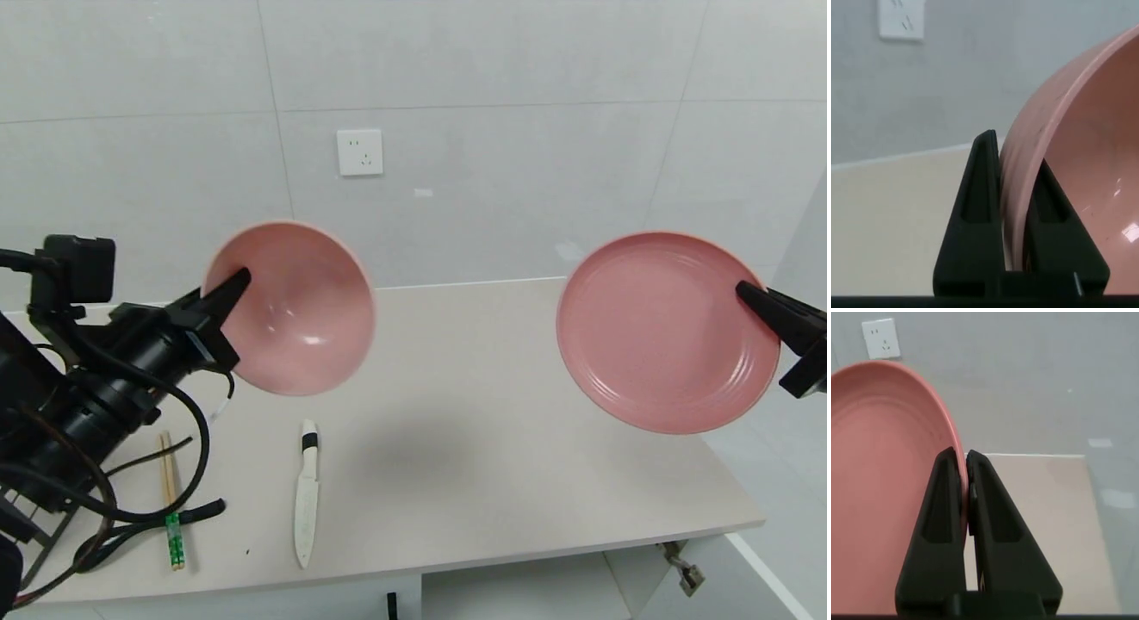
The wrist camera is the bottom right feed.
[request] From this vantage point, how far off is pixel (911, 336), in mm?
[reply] 596 millimeters
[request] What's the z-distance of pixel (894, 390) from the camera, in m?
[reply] 0.14 meters
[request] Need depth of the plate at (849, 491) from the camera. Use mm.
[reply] 157 millimeters
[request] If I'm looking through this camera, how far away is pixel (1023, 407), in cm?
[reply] 66 centimeters
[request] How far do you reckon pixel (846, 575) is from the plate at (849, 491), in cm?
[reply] 5 centimeters
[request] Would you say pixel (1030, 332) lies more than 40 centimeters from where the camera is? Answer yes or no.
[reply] yes
